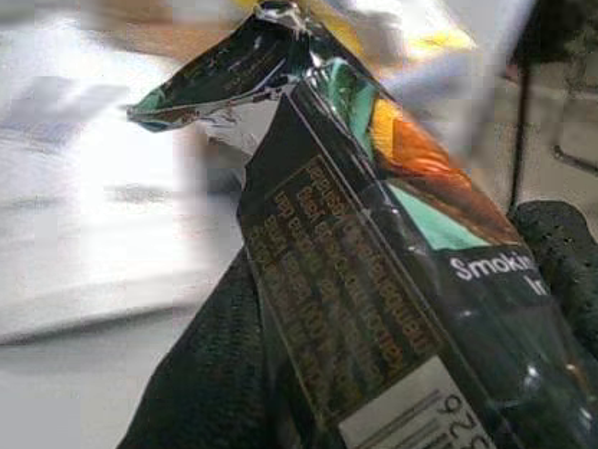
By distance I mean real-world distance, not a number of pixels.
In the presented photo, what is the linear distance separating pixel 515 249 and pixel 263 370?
1.20 inches

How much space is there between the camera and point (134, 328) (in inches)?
8.64

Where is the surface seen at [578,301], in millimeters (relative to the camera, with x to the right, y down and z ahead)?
(31, 9, 62)

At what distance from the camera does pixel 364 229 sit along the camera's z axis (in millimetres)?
61

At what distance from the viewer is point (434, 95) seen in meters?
0.268

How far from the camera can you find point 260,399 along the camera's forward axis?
0.212 feet

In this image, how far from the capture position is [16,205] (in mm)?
210

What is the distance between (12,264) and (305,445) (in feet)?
0.556

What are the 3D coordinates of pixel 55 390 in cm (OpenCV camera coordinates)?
(-7.8, 5.3, 20.1)

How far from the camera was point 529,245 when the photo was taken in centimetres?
7.1

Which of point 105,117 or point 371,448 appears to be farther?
point 105,117

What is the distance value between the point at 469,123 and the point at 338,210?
267mm

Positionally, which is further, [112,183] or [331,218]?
[112,183]

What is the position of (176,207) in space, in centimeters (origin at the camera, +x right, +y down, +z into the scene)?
(-4.3, -0.6, 21.6)

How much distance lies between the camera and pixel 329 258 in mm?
63

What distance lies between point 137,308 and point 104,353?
21 millimetres

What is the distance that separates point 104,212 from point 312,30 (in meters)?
0.147

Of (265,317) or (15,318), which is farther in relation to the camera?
(15,318)

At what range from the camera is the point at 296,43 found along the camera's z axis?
0.245ft

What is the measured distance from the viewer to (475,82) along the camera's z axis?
1.111 feet

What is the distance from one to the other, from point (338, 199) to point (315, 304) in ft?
0.038
